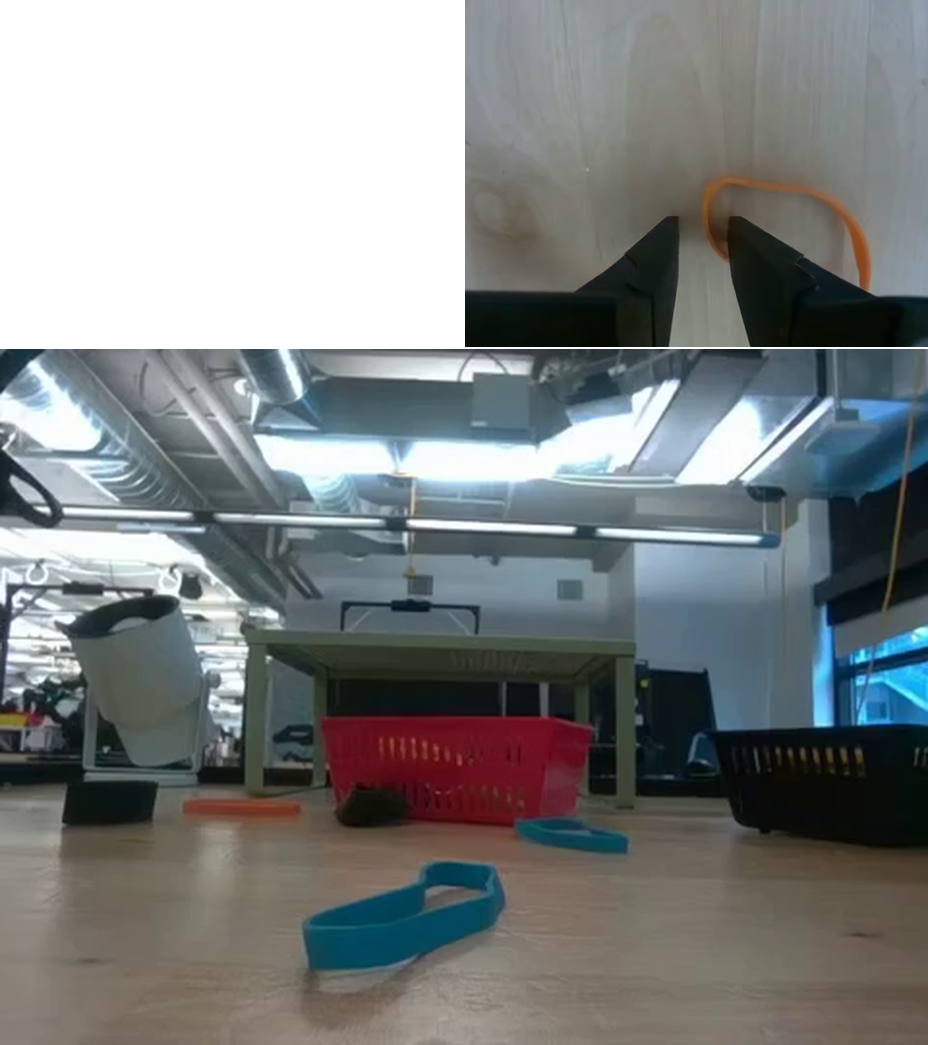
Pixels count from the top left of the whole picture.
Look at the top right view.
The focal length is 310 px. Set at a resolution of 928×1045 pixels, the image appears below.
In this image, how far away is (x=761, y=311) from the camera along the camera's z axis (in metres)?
0.08

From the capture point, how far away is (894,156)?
108mm

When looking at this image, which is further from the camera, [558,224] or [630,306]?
[558,224]

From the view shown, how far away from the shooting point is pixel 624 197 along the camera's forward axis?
102 millimetres

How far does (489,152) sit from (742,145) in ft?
0.27

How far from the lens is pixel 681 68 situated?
96 mm

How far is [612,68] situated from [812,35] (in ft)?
0.20

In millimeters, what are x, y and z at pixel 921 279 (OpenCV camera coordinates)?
(82, 39, 119)

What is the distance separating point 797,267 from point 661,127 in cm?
5.6

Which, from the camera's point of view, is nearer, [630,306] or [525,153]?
[630,306]

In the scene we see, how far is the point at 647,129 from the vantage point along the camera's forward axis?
98mm

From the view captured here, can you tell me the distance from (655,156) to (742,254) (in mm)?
40

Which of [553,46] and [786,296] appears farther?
[553,46]

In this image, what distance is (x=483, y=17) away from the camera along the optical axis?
8.7cm

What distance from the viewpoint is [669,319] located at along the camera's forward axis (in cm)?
7.9

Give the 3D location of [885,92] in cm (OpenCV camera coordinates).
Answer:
(6.0, -2.6, 10.4)

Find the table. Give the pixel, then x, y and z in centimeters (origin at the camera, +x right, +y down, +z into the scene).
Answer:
[507, 115], at (-5.9, -1.8, 9.3)

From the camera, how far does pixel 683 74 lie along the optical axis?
0.10 m
